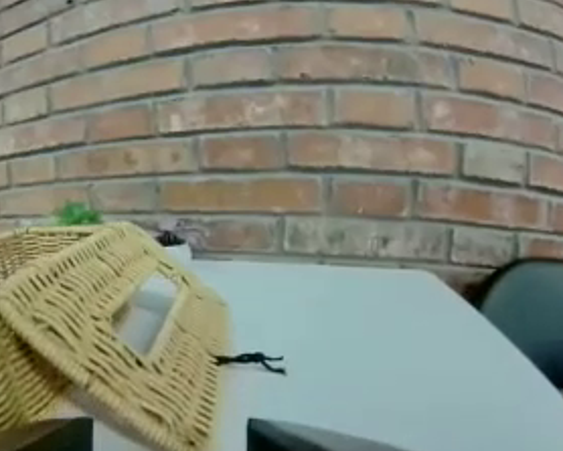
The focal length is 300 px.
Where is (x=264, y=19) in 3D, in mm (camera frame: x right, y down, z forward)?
(-6, -273, 384)

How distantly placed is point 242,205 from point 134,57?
10.42 inches

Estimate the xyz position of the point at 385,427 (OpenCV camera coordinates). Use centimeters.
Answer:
(6.7, 11.1, 15.9)

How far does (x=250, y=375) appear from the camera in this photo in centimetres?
19.6

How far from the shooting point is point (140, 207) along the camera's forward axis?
42.2 centimetres

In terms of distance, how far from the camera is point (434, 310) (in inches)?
12.53

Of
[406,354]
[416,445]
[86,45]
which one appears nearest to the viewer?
[416,445]

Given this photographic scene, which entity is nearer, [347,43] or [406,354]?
[406,354]

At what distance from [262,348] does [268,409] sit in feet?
0.21

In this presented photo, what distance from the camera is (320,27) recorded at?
388mm

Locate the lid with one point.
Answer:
(128,326)

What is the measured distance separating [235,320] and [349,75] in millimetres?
334

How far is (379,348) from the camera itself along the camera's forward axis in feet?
0.79

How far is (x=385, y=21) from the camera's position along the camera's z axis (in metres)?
0.39

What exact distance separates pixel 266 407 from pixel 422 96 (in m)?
0.41

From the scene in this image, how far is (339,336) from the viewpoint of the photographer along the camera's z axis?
0.843 feet

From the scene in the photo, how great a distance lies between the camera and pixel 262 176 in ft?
1.38

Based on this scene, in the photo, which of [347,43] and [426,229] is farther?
[426,229]
